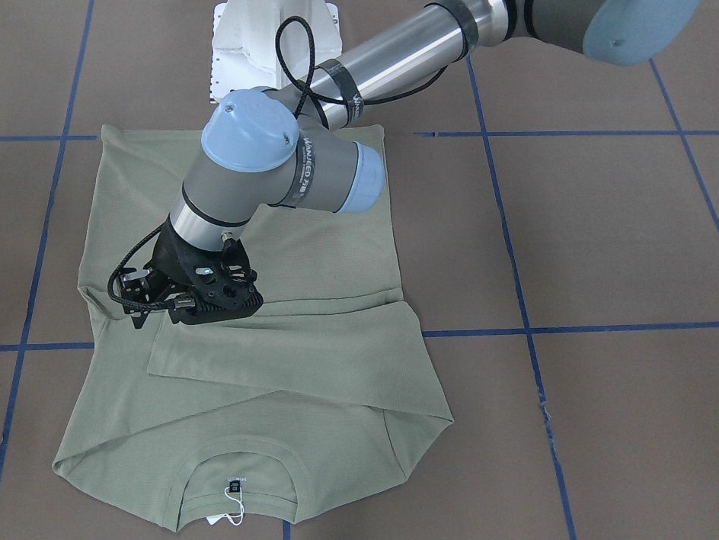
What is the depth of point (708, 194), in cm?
98.8
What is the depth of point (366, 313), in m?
0.84
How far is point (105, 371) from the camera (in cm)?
78.7
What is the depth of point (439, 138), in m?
1.01
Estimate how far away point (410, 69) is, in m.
0.64
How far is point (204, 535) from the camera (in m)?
0.72
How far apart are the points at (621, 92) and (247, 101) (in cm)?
95.9
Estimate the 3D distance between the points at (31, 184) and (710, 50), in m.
1.42
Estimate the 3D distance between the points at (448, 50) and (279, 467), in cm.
60.1
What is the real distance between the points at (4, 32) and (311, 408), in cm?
97.8
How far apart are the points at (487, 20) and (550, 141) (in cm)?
44.8
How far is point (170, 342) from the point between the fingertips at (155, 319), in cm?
15.2
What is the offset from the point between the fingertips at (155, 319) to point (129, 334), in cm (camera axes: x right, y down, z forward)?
-8.5, 3.7, 14.4
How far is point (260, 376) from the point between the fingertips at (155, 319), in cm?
19.7
